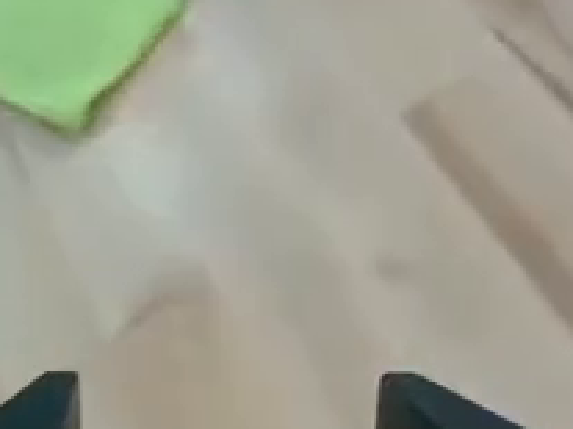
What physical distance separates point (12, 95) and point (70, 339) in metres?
0.121

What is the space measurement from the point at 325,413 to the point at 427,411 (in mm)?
197

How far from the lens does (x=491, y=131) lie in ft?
1.062

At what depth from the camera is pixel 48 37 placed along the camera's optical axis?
39.1 centimetres

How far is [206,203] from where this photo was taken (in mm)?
340

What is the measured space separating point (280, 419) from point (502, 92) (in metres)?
0.139

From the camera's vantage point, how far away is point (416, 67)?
0.345m

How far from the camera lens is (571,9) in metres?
0.339

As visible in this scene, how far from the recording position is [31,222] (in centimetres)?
35.8

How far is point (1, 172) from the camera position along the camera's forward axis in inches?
14.72

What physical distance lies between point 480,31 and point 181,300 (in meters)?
0.148

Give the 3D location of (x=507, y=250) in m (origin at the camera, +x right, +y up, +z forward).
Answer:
(0.070, -0.012, 0.300)

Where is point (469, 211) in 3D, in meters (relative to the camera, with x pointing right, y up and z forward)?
(0.060, 0.001, 0.310)

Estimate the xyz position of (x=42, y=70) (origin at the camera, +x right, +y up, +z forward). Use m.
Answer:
(-0.107, 0.063, 0.385)

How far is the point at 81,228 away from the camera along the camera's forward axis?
13.81 inches

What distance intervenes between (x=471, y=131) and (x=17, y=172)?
18.4cm

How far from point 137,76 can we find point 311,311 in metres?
0.136

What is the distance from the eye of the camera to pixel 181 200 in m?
0.344
